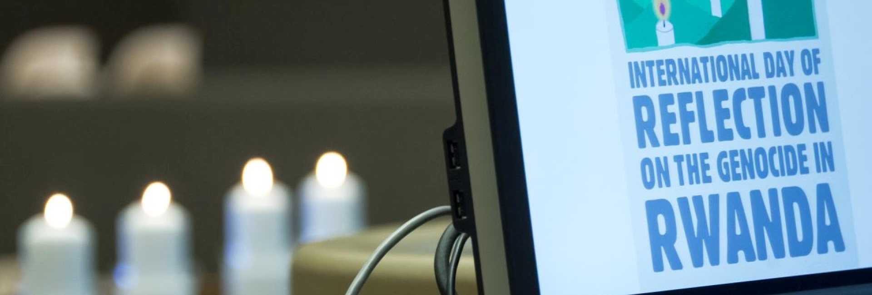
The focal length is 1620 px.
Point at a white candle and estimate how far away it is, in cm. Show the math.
Pixel: (331, 200)
Endpoints: (327, 238), (338, 153)
Size in the image = sqrt((338 - 327)^2 + (238 - 153)^2) = 86 px
Actual size ≈ 9.5 cm
Distance from the camera = focal length * actual size / size in the image = 1620 * 9.5 / 86 = 179.0 cm
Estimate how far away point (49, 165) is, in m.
2.12
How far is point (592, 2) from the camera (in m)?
1.04
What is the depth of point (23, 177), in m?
2.12
